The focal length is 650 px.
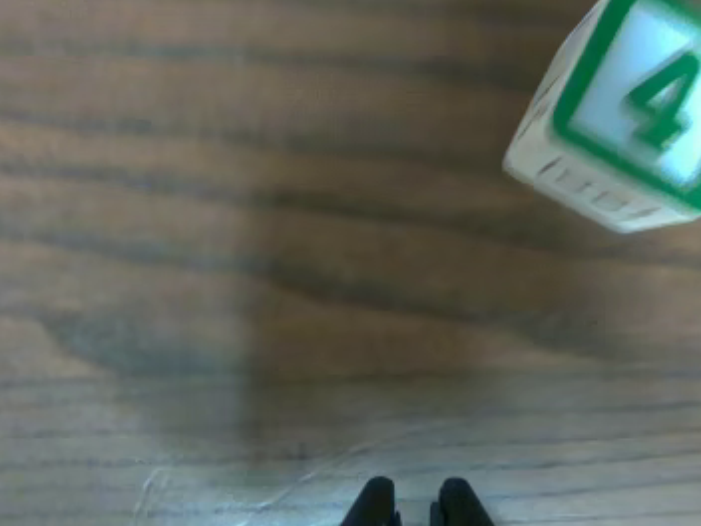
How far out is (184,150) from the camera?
131 millimetres

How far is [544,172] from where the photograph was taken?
0.12 meters

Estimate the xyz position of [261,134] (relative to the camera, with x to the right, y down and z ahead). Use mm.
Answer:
(-17, -25, 131)

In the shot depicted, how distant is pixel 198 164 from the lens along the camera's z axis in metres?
0.13

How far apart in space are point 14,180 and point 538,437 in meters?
0.12

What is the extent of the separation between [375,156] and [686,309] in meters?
0.07

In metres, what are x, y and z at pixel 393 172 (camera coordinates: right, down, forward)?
(0.009, -0.018, 0.130)

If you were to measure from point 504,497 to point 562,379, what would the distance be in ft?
0.09

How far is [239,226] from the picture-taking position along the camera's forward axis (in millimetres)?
130

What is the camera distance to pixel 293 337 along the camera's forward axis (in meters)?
0.13

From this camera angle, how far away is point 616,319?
128 mm

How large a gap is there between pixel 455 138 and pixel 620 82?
0.122 feet

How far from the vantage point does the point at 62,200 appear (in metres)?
0.13

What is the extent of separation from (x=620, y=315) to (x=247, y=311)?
7.6cm

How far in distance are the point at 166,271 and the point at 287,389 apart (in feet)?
0.11

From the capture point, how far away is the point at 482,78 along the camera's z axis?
0.13 m

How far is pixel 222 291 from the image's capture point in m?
0.13

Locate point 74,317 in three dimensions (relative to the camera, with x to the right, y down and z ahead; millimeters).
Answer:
(-53, 11, 130)
